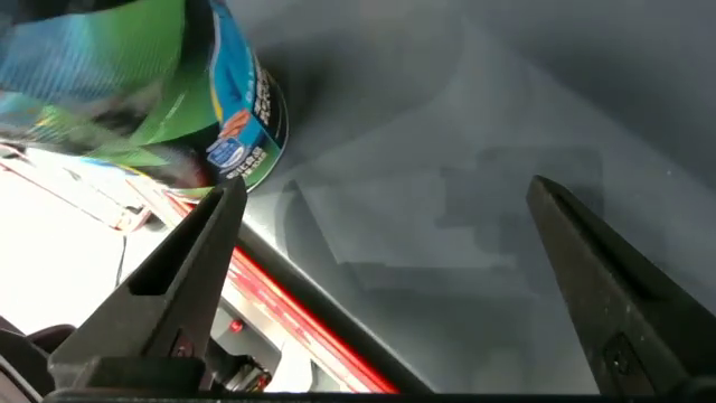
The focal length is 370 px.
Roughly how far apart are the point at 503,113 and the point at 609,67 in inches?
2.12

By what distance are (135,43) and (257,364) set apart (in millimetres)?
791

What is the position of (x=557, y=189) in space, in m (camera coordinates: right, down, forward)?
(0.061, -0.004, 0.113)

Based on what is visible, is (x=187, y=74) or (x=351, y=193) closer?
(x=187, y=74)

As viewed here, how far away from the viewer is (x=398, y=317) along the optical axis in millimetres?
148

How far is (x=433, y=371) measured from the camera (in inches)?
5.65

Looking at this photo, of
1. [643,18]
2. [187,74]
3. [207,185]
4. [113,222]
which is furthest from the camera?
[113,222]

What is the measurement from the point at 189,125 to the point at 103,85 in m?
0.027

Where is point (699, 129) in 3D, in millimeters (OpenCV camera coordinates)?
(149, -32, 161)

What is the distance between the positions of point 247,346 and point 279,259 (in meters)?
0.686

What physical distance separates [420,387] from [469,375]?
0.020m

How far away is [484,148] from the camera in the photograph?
161 millimetres

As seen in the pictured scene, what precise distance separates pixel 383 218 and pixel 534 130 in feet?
0.254

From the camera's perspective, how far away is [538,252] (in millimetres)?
152

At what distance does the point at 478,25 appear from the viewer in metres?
0.172

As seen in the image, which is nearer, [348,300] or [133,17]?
[133,17]

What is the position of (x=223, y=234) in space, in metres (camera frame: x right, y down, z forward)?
(-0.038, 0.009, 0.104)

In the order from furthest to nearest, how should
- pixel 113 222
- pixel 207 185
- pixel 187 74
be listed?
pixel 113 222
pixel 207 185
pixel 187 74

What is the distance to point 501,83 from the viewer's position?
6.54 inches

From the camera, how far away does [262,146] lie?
0.145 m

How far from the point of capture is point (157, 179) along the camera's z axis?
0.403 feet

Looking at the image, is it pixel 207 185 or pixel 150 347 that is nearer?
pixel 150 347

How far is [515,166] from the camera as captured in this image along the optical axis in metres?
0.159
